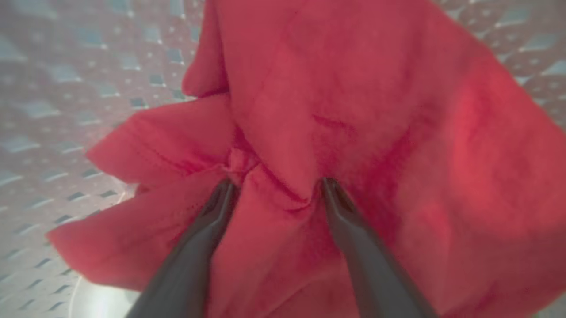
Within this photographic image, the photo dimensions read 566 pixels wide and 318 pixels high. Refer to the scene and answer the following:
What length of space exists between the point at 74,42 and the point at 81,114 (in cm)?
3.0

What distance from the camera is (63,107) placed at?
76 mm

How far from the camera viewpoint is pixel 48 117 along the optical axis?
0.07 meters

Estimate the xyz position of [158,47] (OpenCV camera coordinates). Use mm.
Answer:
(-54, -52, 91)

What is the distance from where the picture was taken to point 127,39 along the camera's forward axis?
3.11 inches

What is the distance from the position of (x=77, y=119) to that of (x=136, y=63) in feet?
0.11

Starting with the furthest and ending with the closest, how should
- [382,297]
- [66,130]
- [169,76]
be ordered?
[169,76]
[66,130]
[382,297]

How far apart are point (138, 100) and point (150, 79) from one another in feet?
0.04

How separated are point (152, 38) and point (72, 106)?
4.1 centimetres

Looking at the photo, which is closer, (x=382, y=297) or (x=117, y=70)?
(x=382, y=297)

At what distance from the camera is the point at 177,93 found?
4.39 inches

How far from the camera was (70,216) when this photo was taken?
0.10 meters

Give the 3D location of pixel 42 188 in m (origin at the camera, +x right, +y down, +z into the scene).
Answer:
(-0.104, 0.009, 0.087)

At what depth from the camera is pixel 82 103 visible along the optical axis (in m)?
0.08

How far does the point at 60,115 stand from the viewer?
77 millimetres

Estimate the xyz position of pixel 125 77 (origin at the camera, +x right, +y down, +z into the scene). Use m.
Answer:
(-0.067, -0.039, 0.089)

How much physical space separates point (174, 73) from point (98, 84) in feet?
0.10

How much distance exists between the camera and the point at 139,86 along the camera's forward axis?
0.10 m

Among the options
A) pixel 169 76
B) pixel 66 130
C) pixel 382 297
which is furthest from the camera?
pixel 169 76

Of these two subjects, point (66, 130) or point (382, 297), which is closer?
point (382, 297)

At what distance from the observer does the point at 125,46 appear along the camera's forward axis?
0.263 ft

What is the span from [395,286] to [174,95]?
0.12m
